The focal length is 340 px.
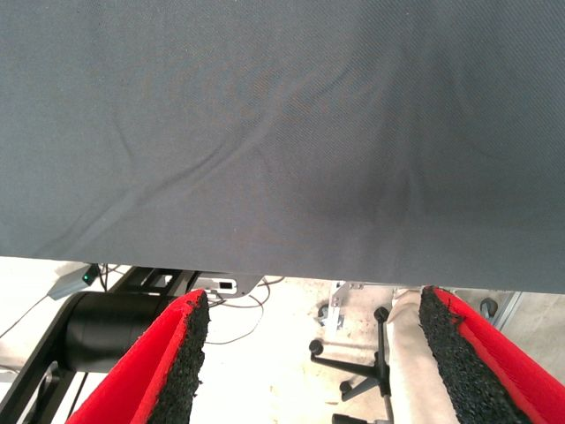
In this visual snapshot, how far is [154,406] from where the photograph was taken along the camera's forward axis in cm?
6.1

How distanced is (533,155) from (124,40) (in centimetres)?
21.6

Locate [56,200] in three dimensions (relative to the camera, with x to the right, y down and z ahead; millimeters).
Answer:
(-142, -11, 210)

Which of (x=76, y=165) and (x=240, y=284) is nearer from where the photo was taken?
(x=76, y=165)

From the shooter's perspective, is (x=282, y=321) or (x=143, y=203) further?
(x=282, y=321)

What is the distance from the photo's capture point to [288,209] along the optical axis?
0.679 feet

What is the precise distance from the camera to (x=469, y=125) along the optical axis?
173mm

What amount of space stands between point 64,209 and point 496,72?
0.254m

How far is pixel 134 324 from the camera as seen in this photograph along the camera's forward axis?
0.494m

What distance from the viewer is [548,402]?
6.1 cm

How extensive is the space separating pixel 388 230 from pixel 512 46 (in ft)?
0.361

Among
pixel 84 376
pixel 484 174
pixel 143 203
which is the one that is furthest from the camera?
pixel 84 376

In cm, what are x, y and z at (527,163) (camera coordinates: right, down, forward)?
(13.2, -3.0, 18.2)

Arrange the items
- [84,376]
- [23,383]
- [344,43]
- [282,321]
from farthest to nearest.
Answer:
[282,321], [84,376], [23,383], [344,43]

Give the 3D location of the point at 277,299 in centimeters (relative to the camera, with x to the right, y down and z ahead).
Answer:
(-3.2, 38.0, 160.9)

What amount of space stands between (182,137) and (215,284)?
92.4 centimetres

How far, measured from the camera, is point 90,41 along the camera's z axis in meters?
0.160

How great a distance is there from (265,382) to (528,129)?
2.110 m

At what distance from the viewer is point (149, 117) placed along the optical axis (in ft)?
0.587

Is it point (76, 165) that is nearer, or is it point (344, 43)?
point (344, 43)

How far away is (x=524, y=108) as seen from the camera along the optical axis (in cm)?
16.7

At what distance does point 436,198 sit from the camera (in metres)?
0.197

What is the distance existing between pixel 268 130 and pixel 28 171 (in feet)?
0.482
